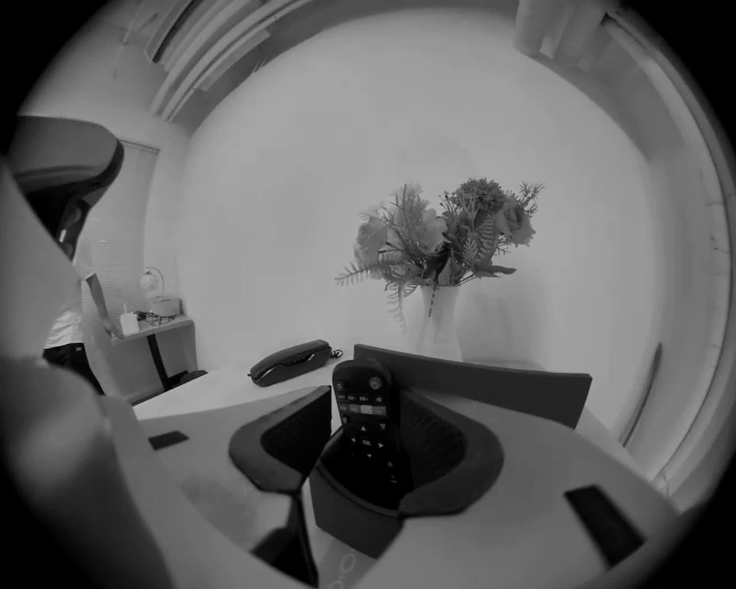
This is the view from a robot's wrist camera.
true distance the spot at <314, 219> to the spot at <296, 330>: 0.382 m
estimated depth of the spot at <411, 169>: 0.400 m
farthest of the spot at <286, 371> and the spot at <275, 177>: the spot at <275, 177>
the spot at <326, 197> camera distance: 0.488 m
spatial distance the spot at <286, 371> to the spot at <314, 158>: 0.650 m
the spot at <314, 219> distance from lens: 0.510 m
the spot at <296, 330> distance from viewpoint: 0.583 m
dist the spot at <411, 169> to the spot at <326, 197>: 0.265 m
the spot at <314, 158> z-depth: 0.483 m
